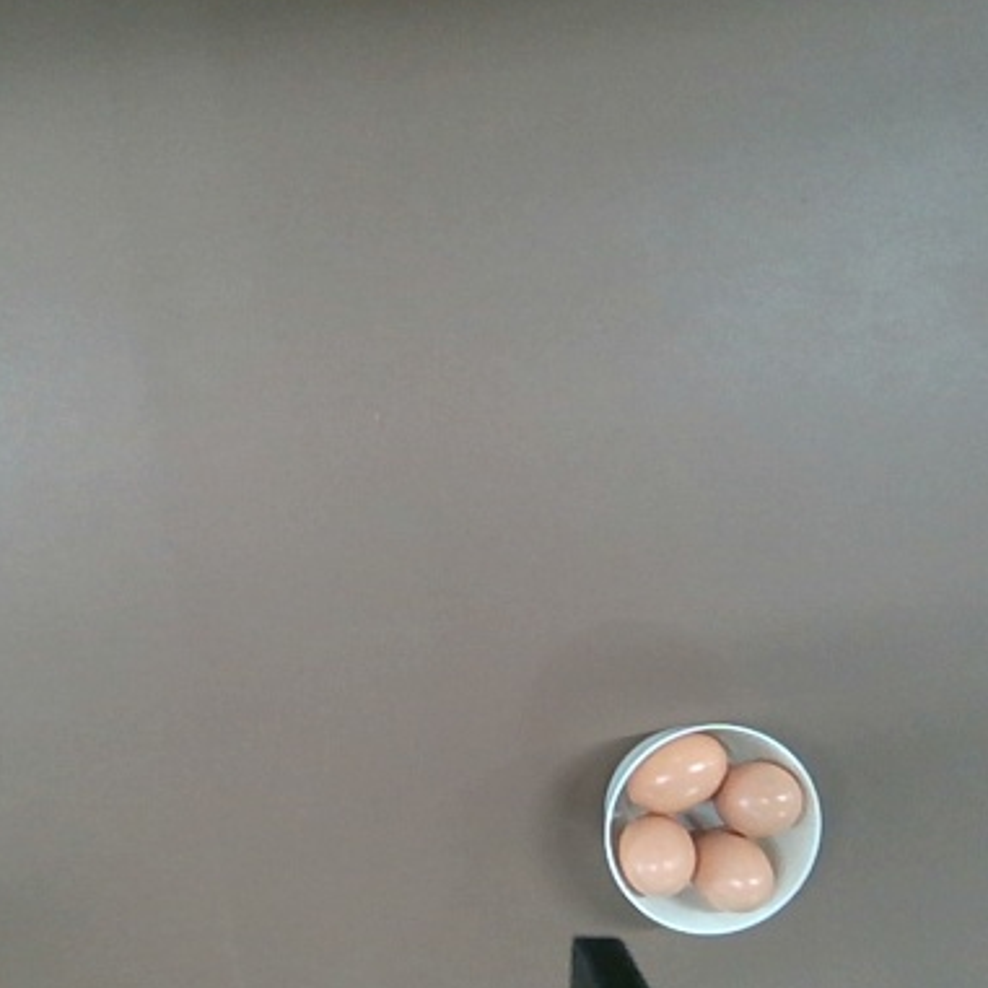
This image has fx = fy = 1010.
Suppose you stand behind the camera facing the same way. Which shoulder, right or left, is the brown egg at (683, 771) farther from?
left
Would the NumPy slice img[:, :img.shape[1] // 2] include the bowl at (792, 849)?
no
